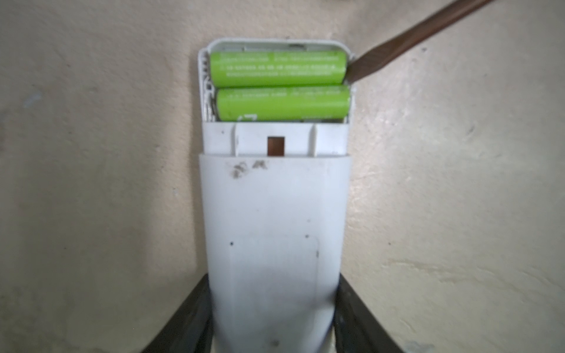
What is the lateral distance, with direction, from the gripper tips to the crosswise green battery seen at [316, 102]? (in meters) 0.015 m right.
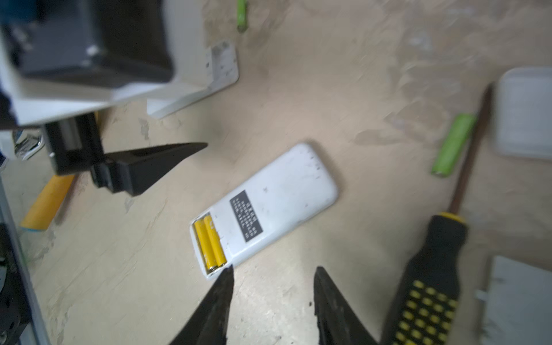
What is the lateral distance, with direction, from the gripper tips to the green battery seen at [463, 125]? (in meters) 0.133 m right.
